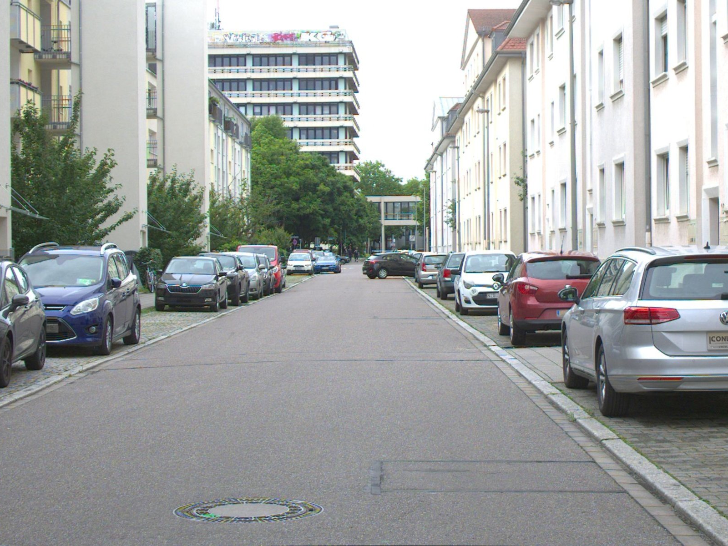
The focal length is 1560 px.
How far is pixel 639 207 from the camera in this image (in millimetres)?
36662

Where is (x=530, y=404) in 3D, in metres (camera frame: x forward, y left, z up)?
(14.75, -1.58, -1.24)

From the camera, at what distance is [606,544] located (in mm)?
7895

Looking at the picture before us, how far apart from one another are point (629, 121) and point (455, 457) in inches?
1105

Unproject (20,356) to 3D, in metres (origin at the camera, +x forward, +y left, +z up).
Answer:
(18.26, 4.01, -0.96)

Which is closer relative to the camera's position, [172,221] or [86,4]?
[86,4]

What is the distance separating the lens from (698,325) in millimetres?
12490

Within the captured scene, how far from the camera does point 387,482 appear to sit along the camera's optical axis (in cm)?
979

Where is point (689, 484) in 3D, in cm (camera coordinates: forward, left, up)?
(975, -204, -132)

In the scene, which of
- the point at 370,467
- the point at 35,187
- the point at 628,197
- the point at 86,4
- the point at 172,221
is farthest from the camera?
the point at 172,221

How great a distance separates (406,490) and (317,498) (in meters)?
0.57

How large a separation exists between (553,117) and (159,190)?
15975 mm

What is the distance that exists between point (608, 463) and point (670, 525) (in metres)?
2.37

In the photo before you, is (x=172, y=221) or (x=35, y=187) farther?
(x=172, y=221)

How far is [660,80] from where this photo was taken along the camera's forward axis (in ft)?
116

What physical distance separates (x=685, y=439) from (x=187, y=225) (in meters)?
58.8

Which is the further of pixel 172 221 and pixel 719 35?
pixel 172 221

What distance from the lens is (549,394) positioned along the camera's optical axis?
15.8 metres

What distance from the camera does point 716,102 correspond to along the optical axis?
99.6ft

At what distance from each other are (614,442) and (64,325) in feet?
41.2

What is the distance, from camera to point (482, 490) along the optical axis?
963cm

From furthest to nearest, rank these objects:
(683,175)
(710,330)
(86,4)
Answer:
(86,4) > (683,175) > (710,330)

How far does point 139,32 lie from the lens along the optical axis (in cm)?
6075
